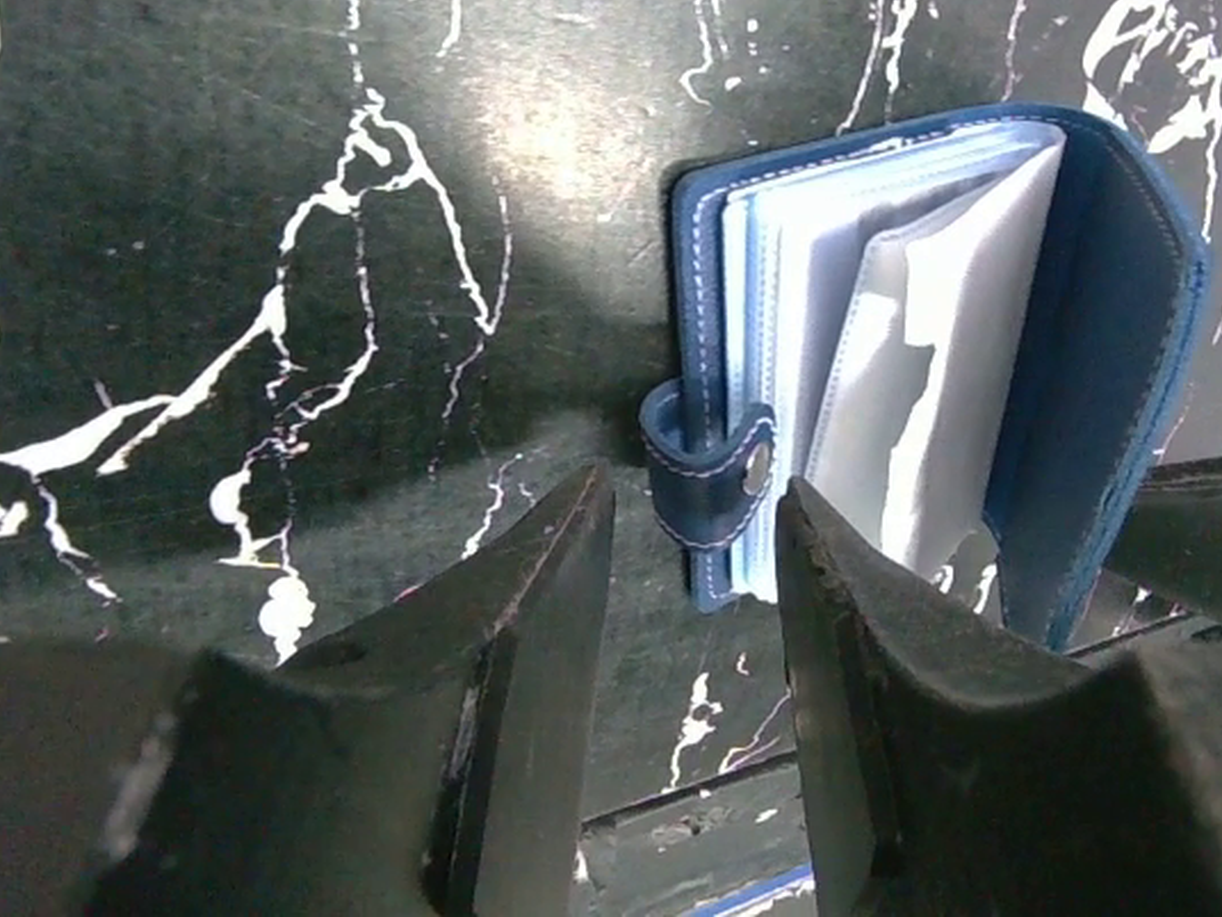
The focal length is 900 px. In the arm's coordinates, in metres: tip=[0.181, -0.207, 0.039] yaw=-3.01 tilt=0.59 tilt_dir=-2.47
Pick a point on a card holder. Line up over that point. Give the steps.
Card holder: at (1111, 322)
Where the gripper would land: (691, 489)
Error right in the picture ≈ 0.072 m
Error up in the picture ≈ 0.022 m
Picture right, in the arm's axes = (cos(yaw), sin(yaw)) = (cos(-3.01), sin(-3.01)) = (-0.991, -0.131)
Picture up, in the arm's axes = (-sin(yaw), cos(yaw)) = (0.131, -0.991)
Move = error right × picture right + error up × picture up = 0.072 × (-0.991, -0.131) + 0.022 × (0.131, -0.991) = (-0.068, -0.031) m
Target = tip + move = (0.181, -0.207) + (-0.068, -0.031) = (0.113, -0.238) m
Length of the move = √((-0.068)² + (-0.031)²) = 0.075 m
Lined up before the move (within 0.02 m)? 0.075 ≥ 0.02, so no
